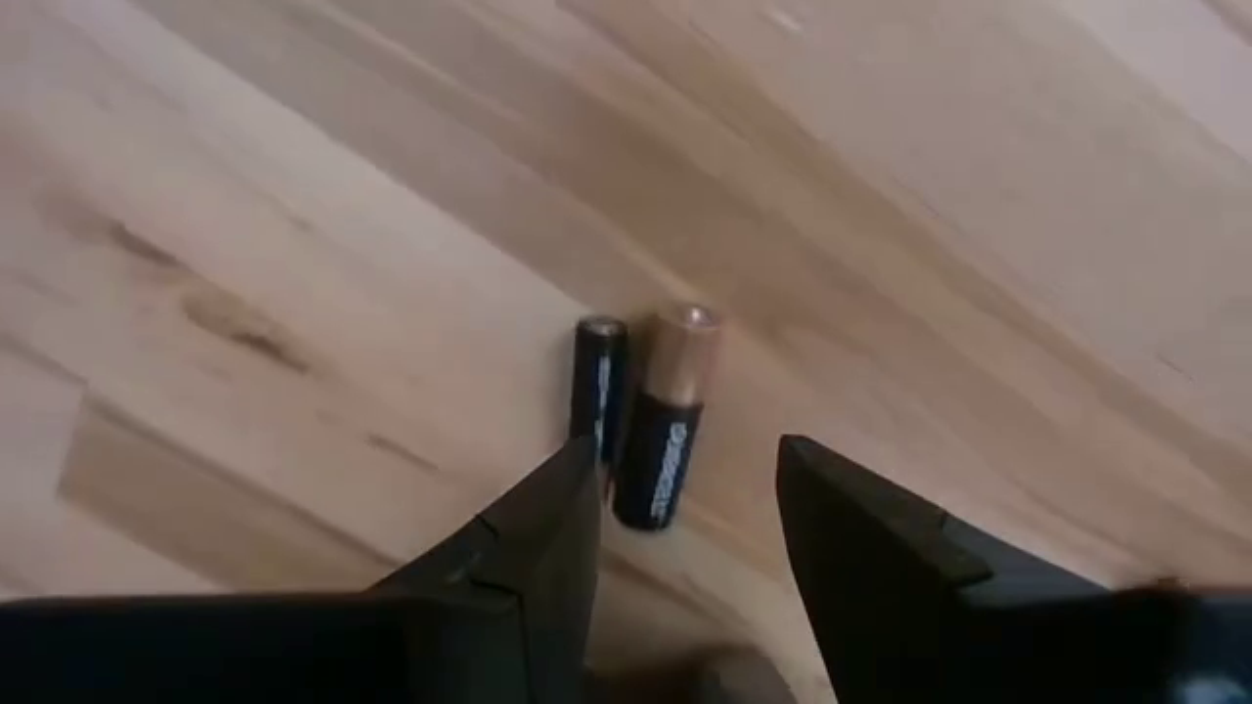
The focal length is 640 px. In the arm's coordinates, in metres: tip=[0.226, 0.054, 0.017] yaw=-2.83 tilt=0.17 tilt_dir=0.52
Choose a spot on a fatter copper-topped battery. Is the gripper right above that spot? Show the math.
Fatter copper-topped battery: at (666, 423)
Going straight down, the gripper lands at: (700, 406)
Offset right in the image ≈ -0.006 m
Offset up in the image ≈ -0.003 m
Image right, in the arm's axes = (cos(yaw), sin(yaw)) = (cos(-2.83), sin(-2.83)) = (-0.952, -0.307)
Image up, in the arm's axes = (-sin(yaw), cos(yaw)) = (0.307, -0.952)
Move = offset right × image right + offset up × image up = -0.006 × (-0.952, -0.307) + (-0.003) × (0.307, -0.952) = (0.005, 0.005) m
New position = tip + move = (0.226, 0.054) + (0.005, 0.005) = (0.231, 0.059) m
Length of the move = √(0.005² + 0.005²) = 0.007 m
Lined up (within 0.02 m)? 0.007 < 0.02, so yes
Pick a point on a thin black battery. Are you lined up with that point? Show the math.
Thin black battery: at (599, 382)
Going straight down, the gripper lands at: (700, 406)
Offset right in the image ≈ -0.020 m
Offset up in the image ≈ 0.003 m
Image right, in the arm's axes = (cos(yaw), sin(yaw)) = (cos(-2.83), sin(-2.83)) = (-0.952, -0.307)
Image up, in the arm's axes = (-sin(yaw), cos(yaw)) = (0.307, -0.952)
Move = offset right × image right + offset up × image up = -0.020 × (-0.952, -0.307) + 0.003 × (0.307, -0.952) = (0.020, 0.003) m
New position = tip + move = (0.226, 0.054) + (0.020, 0.003) = (0.246, 0.057) m
Length of the move = √(0.020² + 0.003²) = 0.02022 m
Lined up (within 0.02 m)? 0.02022 ≥ 0.02, so no
